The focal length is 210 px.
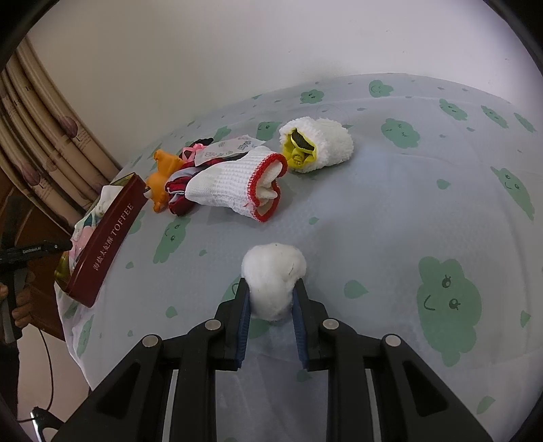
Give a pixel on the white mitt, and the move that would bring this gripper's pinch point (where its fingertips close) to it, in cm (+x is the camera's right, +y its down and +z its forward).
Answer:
[329,139], offset (4.9, -11.5, 3.1)

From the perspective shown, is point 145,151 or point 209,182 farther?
point 145,151

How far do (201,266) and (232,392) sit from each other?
0.106m

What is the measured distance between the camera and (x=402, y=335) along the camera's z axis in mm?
86

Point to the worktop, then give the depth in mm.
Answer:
(407, 211), 128 mm

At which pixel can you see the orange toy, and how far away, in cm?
[163, 177], 24.7 cm

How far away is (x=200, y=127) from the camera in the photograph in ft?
1.439

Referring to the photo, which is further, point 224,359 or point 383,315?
point 383,315

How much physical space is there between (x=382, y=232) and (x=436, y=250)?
4.2 centimetres

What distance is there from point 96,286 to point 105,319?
7.6 cm

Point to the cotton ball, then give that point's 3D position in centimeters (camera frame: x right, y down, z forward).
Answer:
(273, 278), at (0.1, 2.5, 10.9)

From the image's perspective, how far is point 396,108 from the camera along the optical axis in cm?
21.3

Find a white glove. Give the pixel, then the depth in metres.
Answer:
(230, 191), 0.154 metres

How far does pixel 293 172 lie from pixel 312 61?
0.311 metres

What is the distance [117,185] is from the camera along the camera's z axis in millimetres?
328

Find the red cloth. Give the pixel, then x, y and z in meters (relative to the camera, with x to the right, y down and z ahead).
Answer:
(178, 191), at (-0.101, -0.044, 0.208)

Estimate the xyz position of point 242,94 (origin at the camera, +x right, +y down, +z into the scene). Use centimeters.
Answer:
(-6.9, -32.8, 42.0)

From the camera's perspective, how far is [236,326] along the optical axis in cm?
7.9

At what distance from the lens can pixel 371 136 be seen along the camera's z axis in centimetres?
19.4

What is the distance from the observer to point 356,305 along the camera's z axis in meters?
0.108

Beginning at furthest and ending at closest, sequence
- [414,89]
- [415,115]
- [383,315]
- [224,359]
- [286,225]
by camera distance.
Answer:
[414,89], [415,115], [286,225], [383,315], [224,359]

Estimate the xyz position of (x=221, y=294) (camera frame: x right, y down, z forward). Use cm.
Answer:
(-3.7, 4.6, 14.8)

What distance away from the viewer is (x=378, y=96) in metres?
0.245
